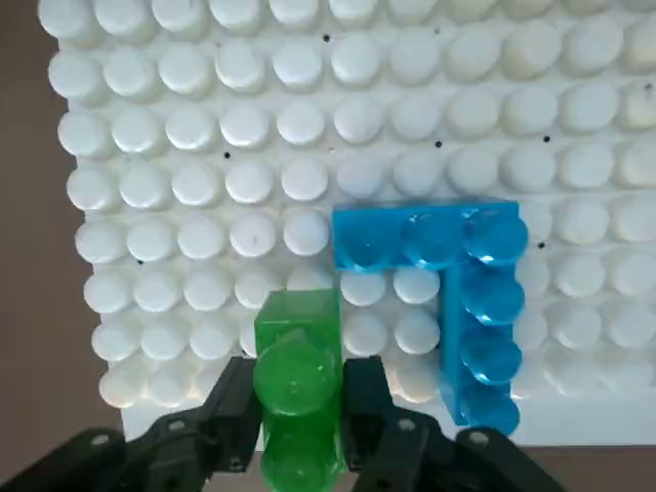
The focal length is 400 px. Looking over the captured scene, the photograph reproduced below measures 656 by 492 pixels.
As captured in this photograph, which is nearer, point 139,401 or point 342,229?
point 342,229

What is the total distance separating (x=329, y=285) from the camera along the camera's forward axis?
0.772 feet

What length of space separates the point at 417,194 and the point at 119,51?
182mm

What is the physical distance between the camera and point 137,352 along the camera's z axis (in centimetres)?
25.4

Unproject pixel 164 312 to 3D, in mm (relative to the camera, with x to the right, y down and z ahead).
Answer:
(-104, 39, 246)

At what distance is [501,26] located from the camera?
0.21 meters

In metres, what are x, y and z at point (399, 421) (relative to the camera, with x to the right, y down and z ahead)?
(0.018, 0.044, 0.102)

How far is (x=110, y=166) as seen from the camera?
234 mm

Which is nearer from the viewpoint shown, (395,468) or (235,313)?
(395,468)

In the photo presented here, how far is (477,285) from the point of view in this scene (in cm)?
19.9

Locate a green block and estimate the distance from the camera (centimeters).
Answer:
(297, 395), 11.4 centimeters

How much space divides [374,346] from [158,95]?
193 millimetres

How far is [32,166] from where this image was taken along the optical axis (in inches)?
10.38

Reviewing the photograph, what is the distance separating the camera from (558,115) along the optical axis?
0.22m

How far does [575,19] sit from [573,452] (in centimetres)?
27.3

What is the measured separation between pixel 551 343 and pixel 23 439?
15.03 inches

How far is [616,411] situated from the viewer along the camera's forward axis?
10.22 inches

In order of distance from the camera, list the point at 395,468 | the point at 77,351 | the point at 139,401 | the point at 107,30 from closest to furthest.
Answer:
the point at 395,468 < the point at 107,30 < the point at 139,401 < the point at 77,351
